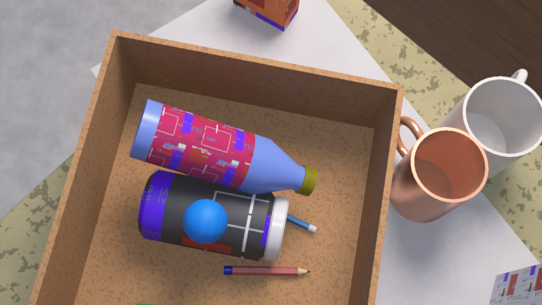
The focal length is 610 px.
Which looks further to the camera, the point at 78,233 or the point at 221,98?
the point at 221,98

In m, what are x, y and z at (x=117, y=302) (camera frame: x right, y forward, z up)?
(-0.163, 0.649, -0.160)

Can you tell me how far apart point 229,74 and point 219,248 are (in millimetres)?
184

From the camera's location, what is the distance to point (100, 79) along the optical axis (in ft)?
1.961

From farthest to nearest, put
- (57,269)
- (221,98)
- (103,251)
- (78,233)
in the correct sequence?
(221,98)
(103,251)
(78,233)
(57,269)

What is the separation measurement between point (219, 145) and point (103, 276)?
20.9cm

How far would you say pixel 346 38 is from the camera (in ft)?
2.479

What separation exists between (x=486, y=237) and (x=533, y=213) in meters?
0.065

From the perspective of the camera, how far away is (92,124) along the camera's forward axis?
1.946 feet

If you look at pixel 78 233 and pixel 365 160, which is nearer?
pixel 78 233

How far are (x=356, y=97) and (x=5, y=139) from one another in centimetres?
119.7

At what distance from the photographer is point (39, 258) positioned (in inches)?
26.08

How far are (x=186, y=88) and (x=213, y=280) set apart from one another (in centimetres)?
22.3

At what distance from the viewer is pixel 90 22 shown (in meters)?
1.666

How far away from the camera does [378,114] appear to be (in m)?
0.674

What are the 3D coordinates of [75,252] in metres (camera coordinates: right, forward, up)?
(-0.198, 0.619, -0.102)

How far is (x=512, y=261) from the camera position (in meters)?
0.681

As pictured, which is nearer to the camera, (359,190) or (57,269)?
(57,269)

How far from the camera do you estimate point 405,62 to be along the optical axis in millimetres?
749

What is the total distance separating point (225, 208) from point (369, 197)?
0.521 feet

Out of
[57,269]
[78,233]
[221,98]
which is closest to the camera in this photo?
[57,269]

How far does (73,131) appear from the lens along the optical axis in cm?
157.2

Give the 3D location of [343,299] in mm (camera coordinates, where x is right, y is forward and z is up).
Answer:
(79, 659, -159)
